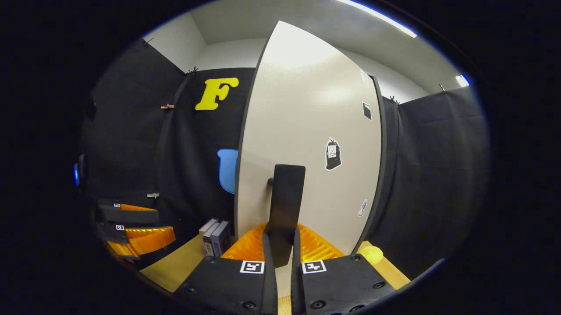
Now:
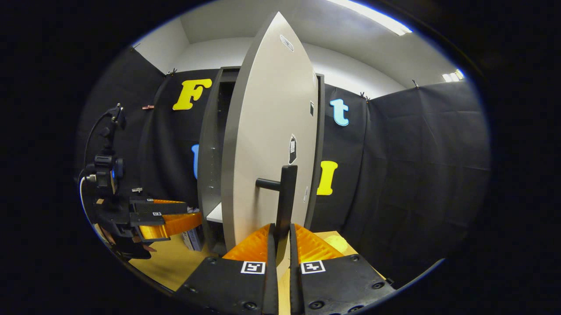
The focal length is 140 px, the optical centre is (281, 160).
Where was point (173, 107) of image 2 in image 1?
[196, 107]
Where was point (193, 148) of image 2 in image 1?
[220, 152]
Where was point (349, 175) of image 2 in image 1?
[383, 183]
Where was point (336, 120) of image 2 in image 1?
hidden
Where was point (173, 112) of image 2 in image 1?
[196, 112]
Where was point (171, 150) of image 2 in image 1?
[193, 154]
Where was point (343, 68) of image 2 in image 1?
[370, 70]
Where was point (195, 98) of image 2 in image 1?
[221, 97]
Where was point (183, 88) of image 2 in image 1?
[207, 87]
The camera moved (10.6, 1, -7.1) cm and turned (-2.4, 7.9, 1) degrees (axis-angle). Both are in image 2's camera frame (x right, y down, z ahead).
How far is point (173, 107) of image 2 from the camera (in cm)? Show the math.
Same point in image 1: (196, 107)
Lens distortion: too large to triangulate
Depth by eye ≈ 74.4 cm
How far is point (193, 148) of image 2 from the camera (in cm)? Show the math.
Same point in image 1: (220, 152)
Lens distortion: too large to triangulate
Depth by eye ≈ 79.7 cm
